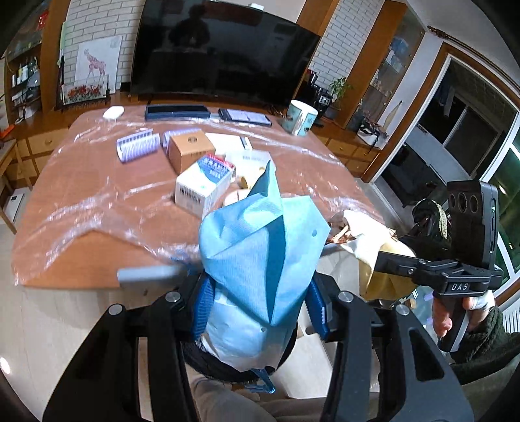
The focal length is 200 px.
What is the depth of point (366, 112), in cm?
200.4
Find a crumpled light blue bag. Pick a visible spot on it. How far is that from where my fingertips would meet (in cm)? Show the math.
Where the fingertips would meet: pixel (257, 264), depth: about 13.1 cm
Crumpled light blue bag: pixel (256, 253), depth: about 8.1 cm
Ahead = object depth - fingertip depth = 8.1 - 13.1 = -5.0 cm
Right of the fingertips: about 0.0 cm
Down from the fingertips: about -1.8 cm
Distance = sqrt(ahead^2 + right^2 + down^2) = sqrt((-5.0)^2 + 0.0^2 + (-1.8)^2) = 5.3 cm
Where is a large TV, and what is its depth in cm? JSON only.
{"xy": [223, 52], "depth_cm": 97.3}
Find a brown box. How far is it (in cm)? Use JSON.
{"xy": [190, 150], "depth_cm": 26.4}
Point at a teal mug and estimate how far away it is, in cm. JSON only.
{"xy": [300, 116], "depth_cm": 47.9}
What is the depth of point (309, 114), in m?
0.480
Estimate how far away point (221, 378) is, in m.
0.224
